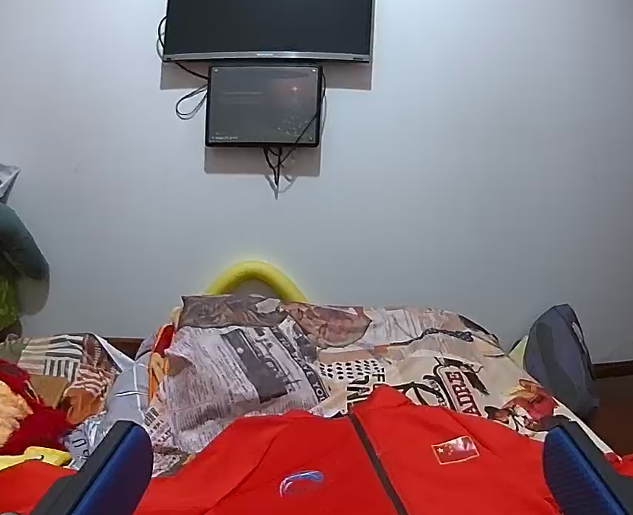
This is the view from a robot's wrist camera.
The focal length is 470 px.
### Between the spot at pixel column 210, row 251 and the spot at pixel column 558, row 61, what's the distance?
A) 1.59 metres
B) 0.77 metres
A) 1.59 metres

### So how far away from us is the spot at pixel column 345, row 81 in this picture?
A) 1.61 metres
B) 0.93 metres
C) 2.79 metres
A) 1.61 metres

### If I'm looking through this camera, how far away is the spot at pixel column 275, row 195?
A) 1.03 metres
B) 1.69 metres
B) 1.69 metres

